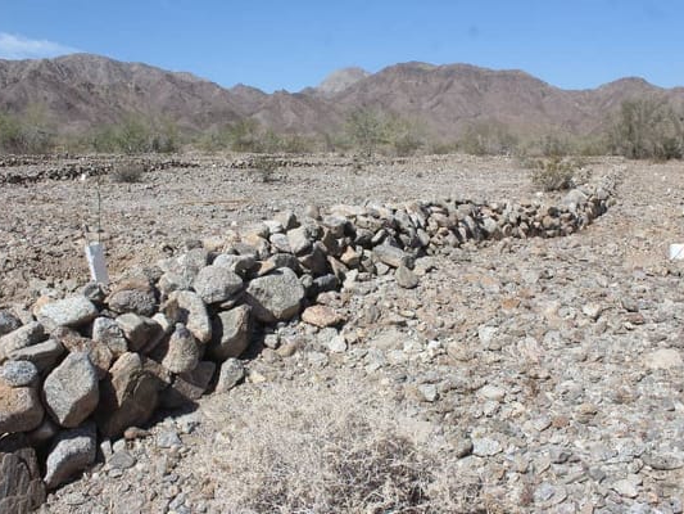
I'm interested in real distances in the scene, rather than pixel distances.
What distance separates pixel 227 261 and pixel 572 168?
10.0 meters

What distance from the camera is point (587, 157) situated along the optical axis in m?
19.3

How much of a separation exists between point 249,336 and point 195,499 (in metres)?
1.38

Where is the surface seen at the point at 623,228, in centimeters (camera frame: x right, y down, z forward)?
(366, -38, 788)

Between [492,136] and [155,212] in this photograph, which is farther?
[492,136]

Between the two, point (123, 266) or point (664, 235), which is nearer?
point (123, 266)

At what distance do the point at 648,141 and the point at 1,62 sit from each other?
245 ft

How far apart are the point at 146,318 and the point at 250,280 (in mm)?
968

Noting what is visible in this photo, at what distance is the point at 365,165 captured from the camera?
57.9 ft

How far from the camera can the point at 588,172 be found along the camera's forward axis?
13.0 meters

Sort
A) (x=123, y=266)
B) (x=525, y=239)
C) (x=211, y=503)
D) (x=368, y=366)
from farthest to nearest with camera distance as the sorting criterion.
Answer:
(x=525, y=239) > (x=123, y=266) > (x=368, y=366) > (x=211, y=503)

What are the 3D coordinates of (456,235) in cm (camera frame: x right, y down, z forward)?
(122, -23, 650)

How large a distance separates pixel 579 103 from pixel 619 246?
80.2m

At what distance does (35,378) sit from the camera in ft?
9.65

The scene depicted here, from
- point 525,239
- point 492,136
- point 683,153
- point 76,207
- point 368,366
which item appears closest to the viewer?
point 368,366

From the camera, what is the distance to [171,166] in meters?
16.1

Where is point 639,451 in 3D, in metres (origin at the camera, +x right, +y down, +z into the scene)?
(1.45, 0.95, 2.95)

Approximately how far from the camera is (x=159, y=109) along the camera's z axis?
2768 inches

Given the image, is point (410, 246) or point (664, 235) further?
point (664, 235)

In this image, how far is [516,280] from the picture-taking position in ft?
17.2

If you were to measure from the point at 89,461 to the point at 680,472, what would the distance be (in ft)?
9.30

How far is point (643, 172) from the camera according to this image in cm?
1450

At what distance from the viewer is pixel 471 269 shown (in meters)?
5.59
